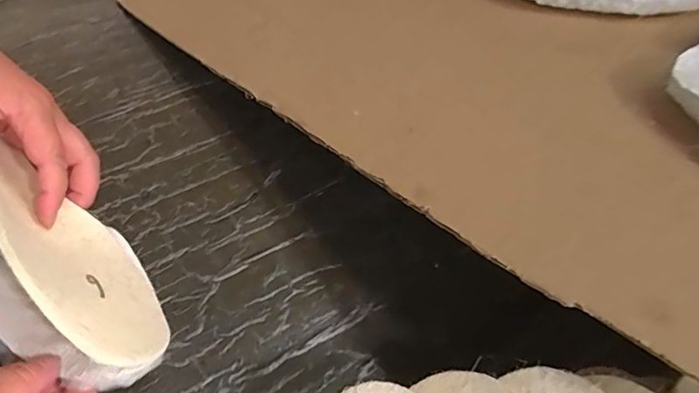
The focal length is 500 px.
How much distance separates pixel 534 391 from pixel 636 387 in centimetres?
4.0

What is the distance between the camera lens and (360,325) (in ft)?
1.10

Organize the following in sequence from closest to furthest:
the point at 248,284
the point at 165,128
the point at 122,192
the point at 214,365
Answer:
the point at 214,365
the point at 248,284
the point at 122,192
the point at 165,128

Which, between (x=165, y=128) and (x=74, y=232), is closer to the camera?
(x=74, y=232)

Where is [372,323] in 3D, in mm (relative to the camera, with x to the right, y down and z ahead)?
(12, 84, 339)

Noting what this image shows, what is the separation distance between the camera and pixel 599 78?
349 millimetres

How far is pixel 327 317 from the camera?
33.8 centimetres

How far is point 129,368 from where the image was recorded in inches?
9.71

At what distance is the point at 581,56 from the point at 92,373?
36.5 cm

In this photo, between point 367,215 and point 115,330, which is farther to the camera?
point 367,215

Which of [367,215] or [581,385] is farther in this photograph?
[367,215]

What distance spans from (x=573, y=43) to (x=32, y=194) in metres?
0.39

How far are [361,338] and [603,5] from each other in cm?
29.2

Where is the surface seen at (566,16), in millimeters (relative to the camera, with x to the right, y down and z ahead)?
(156, -134, 407)

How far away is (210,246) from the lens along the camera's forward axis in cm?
36.1

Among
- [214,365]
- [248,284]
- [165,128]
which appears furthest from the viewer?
[165,128]

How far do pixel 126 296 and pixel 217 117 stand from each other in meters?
0.22

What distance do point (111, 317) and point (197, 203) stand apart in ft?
0.46

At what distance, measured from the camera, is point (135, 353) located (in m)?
0.25

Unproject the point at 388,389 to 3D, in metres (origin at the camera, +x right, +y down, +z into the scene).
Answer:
(0.016, 0.090, 0.241)

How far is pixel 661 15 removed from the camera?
0.38 meters

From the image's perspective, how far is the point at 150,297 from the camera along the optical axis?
0.977ft

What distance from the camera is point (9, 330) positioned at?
25.7 cm
